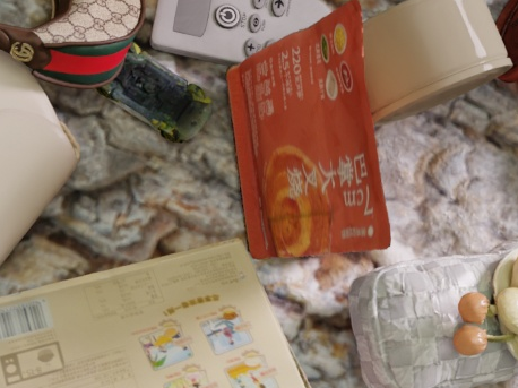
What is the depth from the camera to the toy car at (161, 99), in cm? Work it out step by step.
Edges: (121, 68), (203, 125)
True size parallel to the image plane ≈ 8.0 cm
Apparent size = √((203 − 121)² + (125 − 68)²) = 100 px
Focal length ≈ 1040 px
Depth = focal length × true size ÷ apparent size = 1040 × 8.0 ÷ 100 = 83.2 cm
